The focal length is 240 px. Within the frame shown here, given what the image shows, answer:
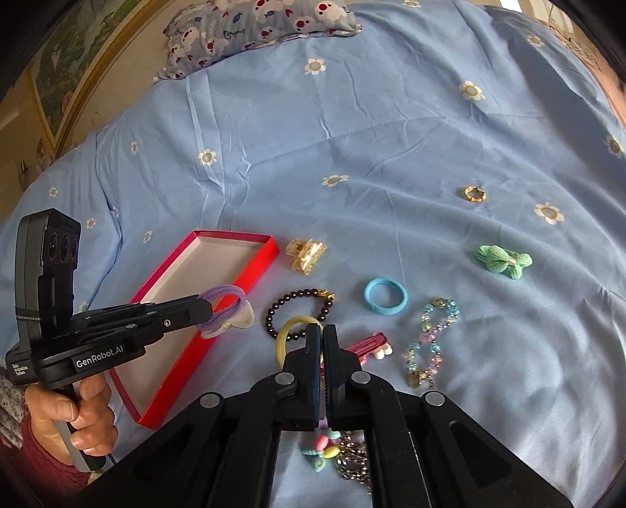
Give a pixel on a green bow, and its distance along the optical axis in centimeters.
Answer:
(504, 261), 15.5 centimeters

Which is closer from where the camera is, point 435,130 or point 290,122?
point 435,130

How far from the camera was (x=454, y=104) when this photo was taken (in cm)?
31.5

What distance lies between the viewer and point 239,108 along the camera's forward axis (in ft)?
1.48

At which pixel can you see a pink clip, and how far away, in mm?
[367, 346], 176 mm

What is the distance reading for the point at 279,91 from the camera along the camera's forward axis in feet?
1.39

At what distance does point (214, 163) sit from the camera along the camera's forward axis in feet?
1.60

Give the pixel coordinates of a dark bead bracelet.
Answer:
[299, 313]

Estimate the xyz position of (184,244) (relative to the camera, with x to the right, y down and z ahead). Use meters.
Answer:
(-0.249, -0.045, 0.399)

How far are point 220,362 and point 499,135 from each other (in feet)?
1.77

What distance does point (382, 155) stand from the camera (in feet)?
1.21

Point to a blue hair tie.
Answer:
[385, 302]

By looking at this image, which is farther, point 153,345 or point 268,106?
point 268,106

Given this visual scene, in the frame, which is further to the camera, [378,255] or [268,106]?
[268,106]

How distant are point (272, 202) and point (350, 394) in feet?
1.26

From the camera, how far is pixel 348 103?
39.6 cm

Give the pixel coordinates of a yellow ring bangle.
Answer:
(290,337)

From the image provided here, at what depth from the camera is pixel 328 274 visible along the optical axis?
0.26 meters

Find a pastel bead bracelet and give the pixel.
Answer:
(432,340)

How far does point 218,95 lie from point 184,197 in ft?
0.91

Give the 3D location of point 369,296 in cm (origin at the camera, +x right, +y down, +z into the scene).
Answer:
(4.6, 2.5, 21.2)

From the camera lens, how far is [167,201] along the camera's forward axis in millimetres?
562

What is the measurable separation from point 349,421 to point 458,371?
0.12 meters
